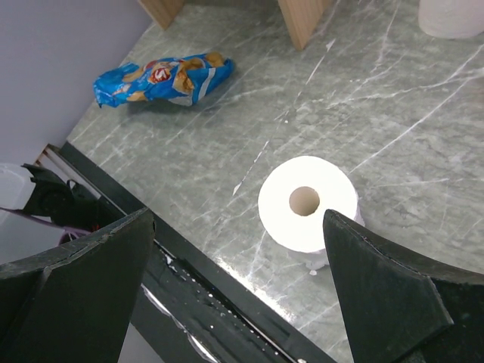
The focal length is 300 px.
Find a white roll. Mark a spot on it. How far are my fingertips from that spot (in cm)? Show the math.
Where the fingertips would meet: pixel (237, 217), depth ~ 14.9 cm
White roll: pixel (306, 185), depth ~ 33.7 cm
Forward = object depth - fingertip depth = 33.7 - 14.9 = 18.8 cm
Right of the fingertips ~ 7.2 cm
Down from the fingertips ~ -1.2 cm
Distance = sqrt(forward**2 + right**2 + down**2) = sqrt(18.8**2 + 7.2**2 + (-1.2)**2) = 20.2 cm
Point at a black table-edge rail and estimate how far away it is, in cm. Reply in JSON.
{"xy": [239, 329], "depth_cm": 40.8}
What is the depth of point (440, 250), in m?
0.350
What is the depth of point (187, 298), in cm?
45.4
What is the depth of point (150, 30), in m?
0.766
